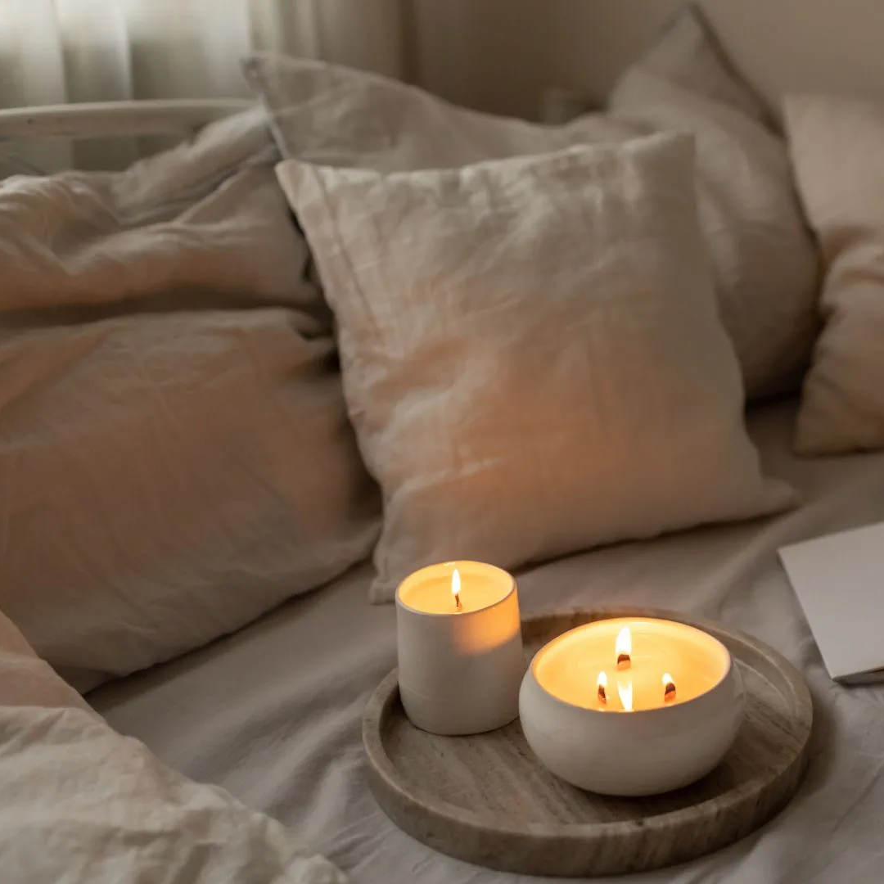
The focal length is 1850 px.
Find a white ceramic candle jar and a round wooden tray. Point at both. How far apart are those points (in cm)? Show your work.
White ceramic candle jar: pixel (631, 705), depth ≈ 114.7 cm
Round wooden tray: pixel (566, 817), depth ≈ 111.2 cm
Gap across the image ≈ 7.3 cm
Depth gap = 114.7 − 111.2 = 3.5 cm
Total distance = √(gap across the image² + depth gap²) = √(7.3² + 3.5²) = 8.1 cm
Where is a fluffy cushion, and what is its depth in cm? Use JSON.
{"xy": [534, 353], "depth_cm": 142.4}
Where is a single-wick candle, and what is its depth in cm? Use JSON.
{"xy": [460, 647], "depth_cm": 116.6}
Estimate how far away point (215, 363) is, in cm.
137.8
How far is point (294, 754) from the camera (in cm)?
117.8
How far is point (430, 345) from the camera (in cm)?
142.7
